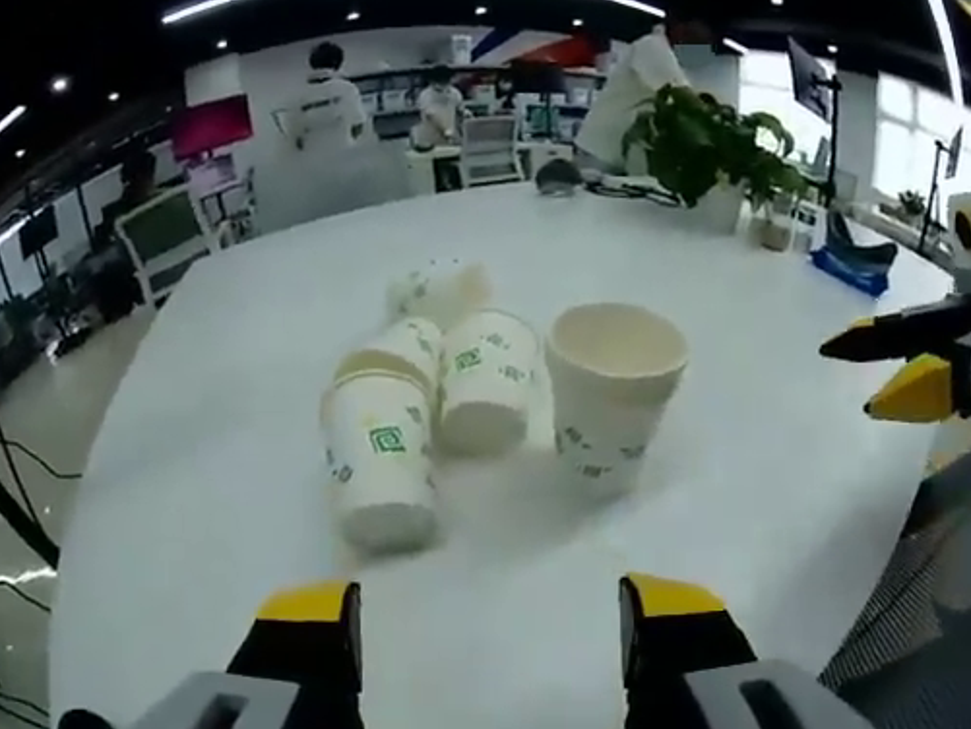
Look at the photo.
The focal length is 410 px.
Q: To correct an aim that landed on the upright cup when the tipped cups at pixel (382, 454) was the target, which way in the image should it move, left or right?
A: Left.
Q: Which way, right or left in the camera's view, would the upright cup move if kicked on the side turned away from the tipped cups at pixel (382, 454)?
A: Left.
